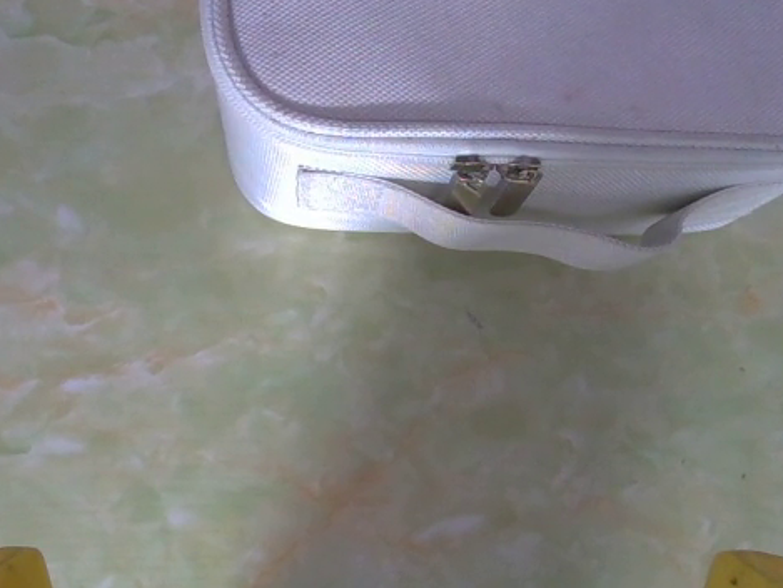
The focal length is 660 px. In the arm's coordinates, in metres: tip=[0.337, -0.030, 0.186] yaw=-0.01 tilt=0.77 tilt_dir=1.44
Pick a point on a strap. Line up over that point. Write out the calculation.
Strap: at (361, 196)
Going straight down, the gripper lands at: (324, 517)
Error right in the picture ≈ 0.008 m
Error up in the picture ≈ 0.115 m
Picture right, in the arm's axes = (cos(yaw), sin(yaw)) = (cos(-0.01), sin(-0.01)) = (1.000, -0.010)
Picture up, in the arm's axes = (-sin(yaw), cos(yaw)) = (0.010, 1.000)
Move = error right × picture right + error up × picture up = 0.008 × (1.000, -0.010) + 0.115 × (0.010, 1.000) = (0.009, 0.115) m
Target = tip + move = (0.337, -0.030) + (0.009, 0.115) = (0.346, 0.085) m
Distance to move = √(0.009² + 0.115²) = 0.115 m
Lined up already (within 0.02 m)? 0.115 ≥ 0.02, so no
